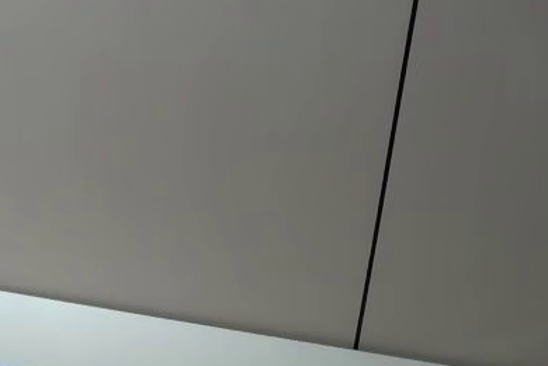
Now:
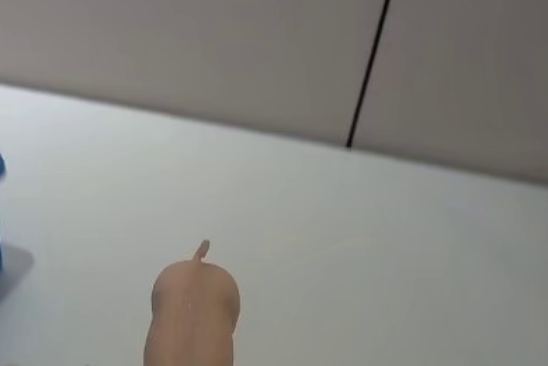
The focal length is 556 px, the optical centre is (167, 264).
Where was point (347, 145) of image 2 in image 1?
[355, 347]
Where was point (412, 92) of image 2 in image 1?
[404, 304]
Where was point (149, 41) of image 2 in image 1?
[184, 266]
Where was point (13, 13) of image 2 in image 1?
[70, 244]
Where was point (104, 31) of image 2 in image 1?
[147, 258]
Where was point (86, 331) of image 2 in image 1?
out of view
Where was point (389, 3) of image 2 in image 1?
[377, 241]
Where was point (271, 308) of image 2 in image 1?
out of view
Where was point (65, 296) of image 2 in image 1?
out of view
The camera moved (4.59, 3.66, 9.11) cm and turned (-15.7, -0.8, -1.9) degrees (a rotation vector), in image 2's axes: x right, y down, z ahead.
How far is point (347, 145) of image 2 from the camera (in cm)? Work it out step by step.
Same point in image 1: (355, 347)
Lens distortion: small
Without the rotation = (355, 347) rotated by (15.7, 0.8, 1.9) degrees = (363, 200)
Parallax in y = 200 - 145 = 55 px
Pixels from centre = 200 - 264 = -64 px
Depth = (focal length * move down - pixels from centre * move ahead) / parallax = (556 * 3.66 - (-64) * 9.11) / 55 = (2034.96 - (-583.04)) / 55 = 2618 / 55 = 47.6 cm
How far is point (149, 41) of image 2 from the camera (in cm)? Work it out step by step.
Same point in image 1: (184, 266)
Lens distortion: small
Without the rotation = (184, 266) rotated by (15.7, 0.8, 1.9) degrees = (195, 111)
Parallax in y = 111 - 41 = 70 px
Pixels from centre = 111 - 264 = -153 px
Depth = (focal length * move down - pixels from centre * move ahead) / parallax = (556 * 3.66 - (-153) * 9.11) / 70 = (2034.96 - (-1393.83)) / 70 = 3428.79 / 70 = 49.0 cm
